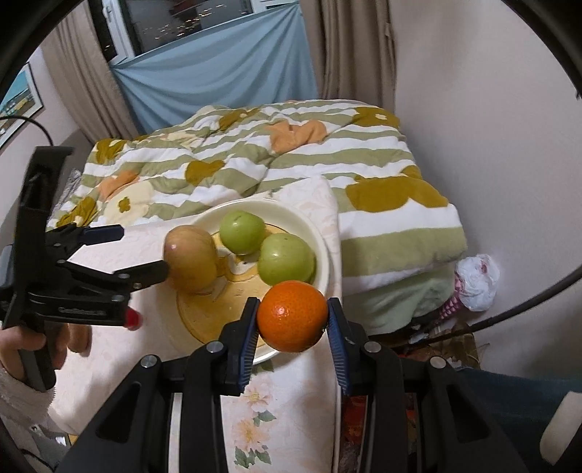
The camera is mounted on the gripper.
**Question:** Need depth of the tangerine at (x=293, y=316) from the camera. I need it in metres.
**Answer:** 0.094 m

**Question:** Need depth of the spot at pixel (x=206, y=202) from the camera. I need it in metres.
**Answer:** 0.543 m

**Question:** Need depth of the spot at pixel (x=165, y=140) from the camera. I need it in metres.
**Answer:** 0.819 m

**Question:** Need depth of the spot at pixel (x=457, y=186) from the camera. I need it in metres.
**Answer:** 0.585 m

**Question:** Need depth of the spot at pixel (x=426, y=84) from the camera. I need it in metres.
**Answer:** 0.572 m

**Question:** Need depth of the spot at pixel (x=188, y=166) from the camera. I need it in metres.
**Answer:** 0.681 m

